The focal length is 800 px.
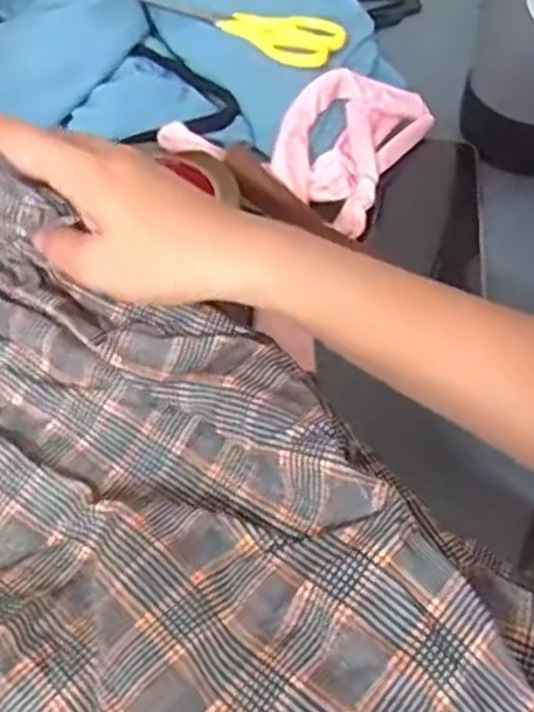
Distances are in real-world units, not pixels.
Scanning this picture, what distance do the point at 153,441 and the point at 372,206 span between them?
0.651 feet

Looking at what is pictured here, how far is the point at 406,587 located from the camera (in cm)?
25.7

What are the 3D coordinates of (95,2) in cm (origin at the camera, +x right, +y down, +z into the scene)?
(-11.4, -23.6, 52.3)

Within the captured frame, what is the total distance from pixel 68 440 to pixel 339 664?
0.521 ft

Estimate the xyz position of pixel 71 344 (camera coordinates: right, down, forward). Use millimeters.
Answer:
(-83, -7, 355)

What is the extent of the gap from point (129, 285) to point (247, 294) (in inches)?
1.88

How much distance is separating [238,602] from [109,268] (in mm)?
137

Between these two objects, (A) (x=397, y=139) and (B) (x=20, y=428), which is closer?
(B) (x=20, y=428)

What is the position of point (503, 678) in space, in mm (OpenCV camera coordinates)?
(71, 94, 245)

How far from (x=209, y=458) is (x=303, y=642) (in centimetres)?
9.1

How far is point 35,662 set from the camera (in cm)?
28.9

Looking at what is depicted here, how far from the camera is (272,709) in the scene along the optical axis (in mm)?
249

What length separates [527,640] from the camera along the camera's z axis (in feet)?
0.900

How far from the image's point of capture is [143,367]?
34.7 cm

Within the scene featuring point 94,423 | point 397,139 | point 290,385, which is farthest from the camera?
point 397,139

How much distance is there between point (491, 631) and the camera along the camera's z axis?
250 millimetres

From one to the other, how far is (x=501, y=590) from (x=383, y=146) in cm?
30.2

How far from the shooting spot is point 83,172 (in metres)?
0.320

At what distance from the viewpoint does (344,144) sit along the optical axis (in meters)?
0.498

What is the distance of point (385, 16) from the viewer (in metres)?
0.645

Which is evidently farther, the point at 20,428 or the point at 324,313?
the point at 20,428

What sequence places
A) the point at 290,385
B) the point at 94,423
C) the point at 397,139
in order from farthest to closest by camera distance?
1. the point at 397,139
2. the point at 94,423
3. the point at 290,385

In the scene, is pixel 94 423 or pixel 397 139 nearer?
pixel 94 423
